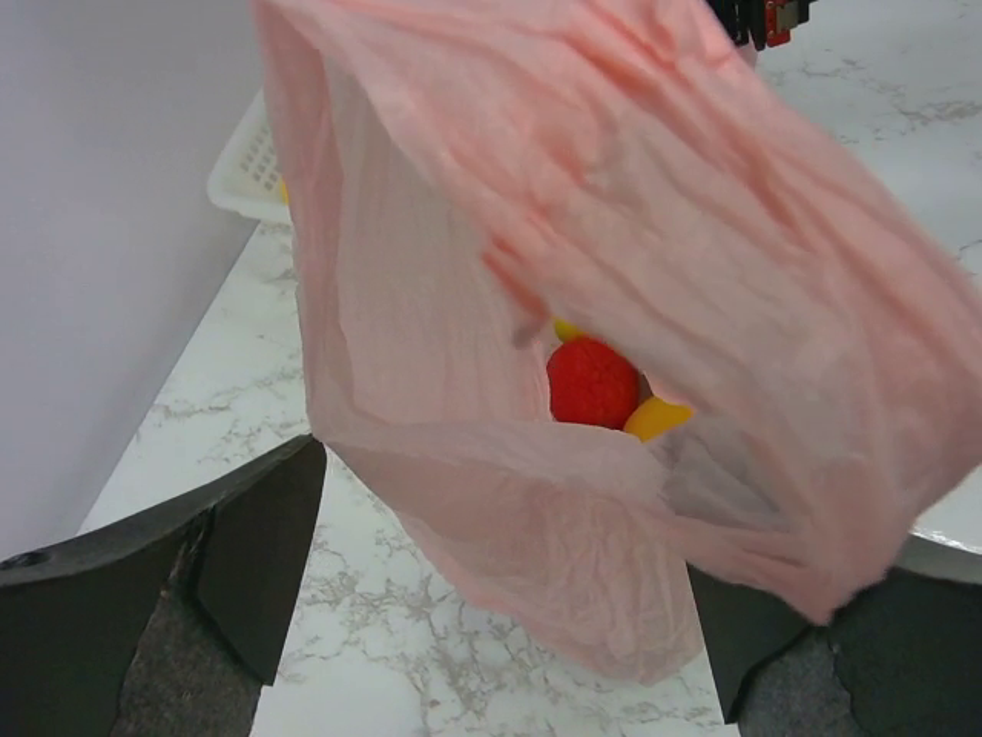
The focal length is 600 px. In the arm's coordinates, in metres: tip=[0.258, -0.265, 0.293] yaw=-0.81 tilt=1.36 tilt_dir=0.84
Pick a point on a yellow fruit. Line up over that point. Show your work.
Yellow fruit: at (655, 415)
Going straight down, the gripper lands at: (660, 582)
Offset right in the image ≈ 0.017 m
Offset up in the image ≈ 0.089 m
Image right, in the arm's axes = (cos(yaw), sin(yaw)) = (cos(-0.81), sin(-0.81)) = (0.689, -0.724)
Image up, in the arm's axes = (-sin(yaw), cos(yaw)) = (0.724, 0.689)
Move = offset right × image right + offset up × image up = 0.017 × (0.689, -0.724) + 0.089 × (0.724, 0.689) = (0.076, 0.049) m
Target = tip + move = (0.258, -0.265) + (0.076, 0.049) = (0.334, -0.216) m
Distance to move = √(0.076² + 0.049²) = 0.090 m
Lined up before moving (within 0.02 m)? 0.090 ≥ 0.02, so no
